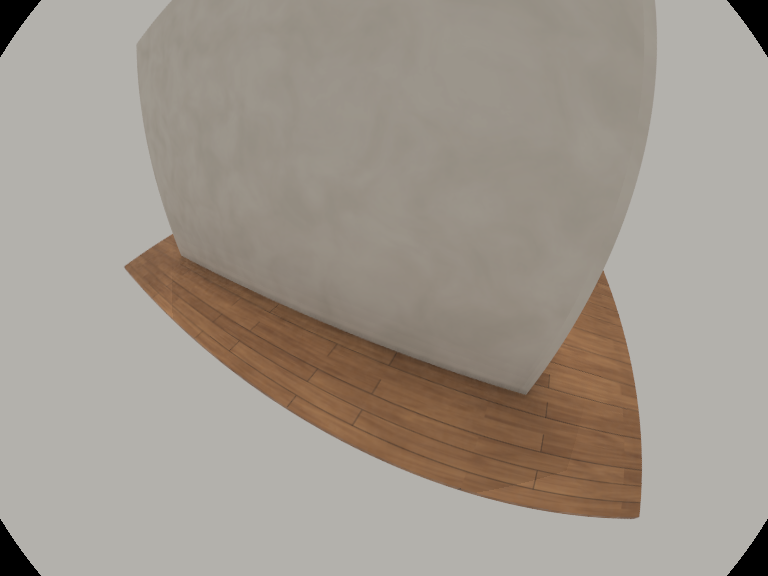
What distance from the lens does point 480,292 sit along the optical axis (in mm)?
1139

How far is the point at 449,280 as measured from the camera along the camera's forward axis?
118.1 centimetres

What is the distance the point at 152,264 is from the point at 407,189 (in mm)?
3346

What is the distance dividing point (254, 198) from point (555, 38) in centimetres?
167.0

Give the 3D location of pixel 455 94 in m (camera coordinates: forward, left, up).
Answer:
(0.722, -0.240, 0.649)

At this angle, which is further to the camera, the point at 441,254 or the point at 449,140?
the point at 441,254

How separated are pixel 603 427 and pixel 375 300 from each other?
64.29 inches

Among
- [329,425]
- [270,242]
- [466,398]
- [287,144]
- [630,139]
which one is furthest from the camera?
[270,242]

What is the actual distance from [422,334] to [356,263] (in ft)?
1.729

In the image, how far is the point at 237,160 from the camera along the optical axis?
1.335 meters

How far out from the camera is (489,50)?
0.576 m

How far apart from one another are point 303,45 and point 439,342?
5.309ft

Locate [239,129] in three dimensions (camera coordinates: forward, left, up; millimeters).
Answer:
(1192, 817, 897)

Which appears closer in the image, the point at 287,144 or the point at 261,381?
the point at 287,144

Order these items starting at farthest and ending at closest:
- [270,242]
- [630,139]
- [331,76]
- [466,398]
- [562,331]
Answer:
[270,242] > [466,398] > [562,331] > [331,76] > [630,139]

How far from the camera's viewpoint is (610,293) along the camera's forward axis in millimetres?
2099

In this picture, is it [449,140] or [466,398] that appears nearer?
[449,140]

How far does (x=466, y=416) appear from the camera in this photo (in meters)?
1.294

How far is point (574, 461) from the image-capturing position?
988 millimetres

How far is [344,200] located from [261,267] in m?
1.001

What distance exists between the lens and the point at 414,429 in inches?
49.19

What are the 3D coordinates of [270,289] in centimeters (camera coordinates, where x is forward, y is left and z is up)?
(195.0, 87.2, -1.2)

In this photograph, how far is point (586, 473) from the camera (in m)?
0.914
